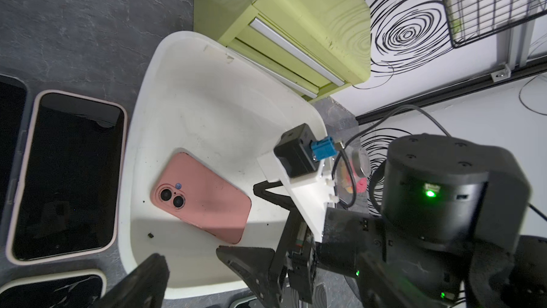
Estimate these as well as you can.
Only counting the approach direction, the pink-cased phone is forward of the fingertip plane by 15.9 centimeters.
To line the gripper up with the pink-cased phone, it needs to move 9.5 centimeters to the left.
